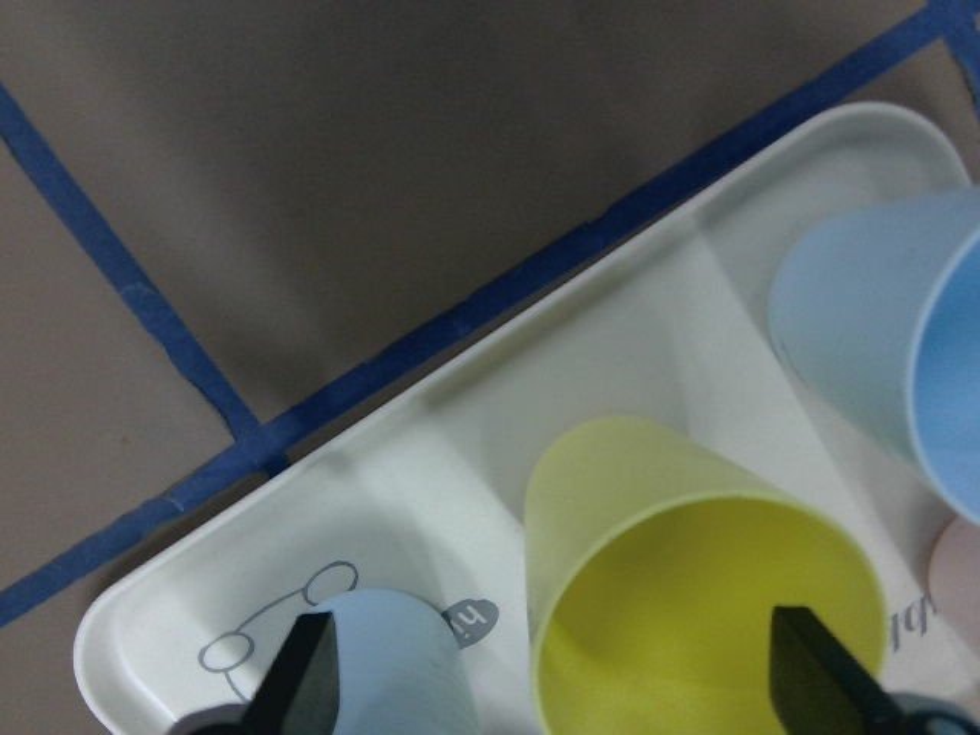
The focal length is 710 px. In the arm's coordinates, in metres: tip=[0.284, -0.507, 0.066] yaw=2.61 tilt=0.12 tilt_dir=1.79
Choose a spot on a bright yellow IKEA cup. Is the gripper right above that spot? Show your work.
Bright yellow IKEA cup: pixel (665, 552)
Spot straight below the gripper: (516, 509)
Gap right in the picture ≈ 0.042 m
Gap up in the picture ≈ -0.009 m
Picture right, in the arm's axes = (cos(yaw), sin(yaw)) = (cos(2.61), sin(2.61)) = (-0.862, 0.507)
Picture up, in the arm's axes = (-sin(yaw), cos(yaw)) = (-0.507, -0.862)
Move = gap right × picture right + gap up × picture up = 0.042 × (-0.862, 0.507) + (-0.009) × (-0.507, -0.862) = (-0.032, 0.029) m
Goal = tip + move = (0.284, -0.507) + (-0.032, 0.029) = (0.252, -0.478) m
Length of the move = √((-0.032)² + 0.029²) = 0.043 m
Lined up (within 0.02 m)? 0.043 ≥ 0.02, so no
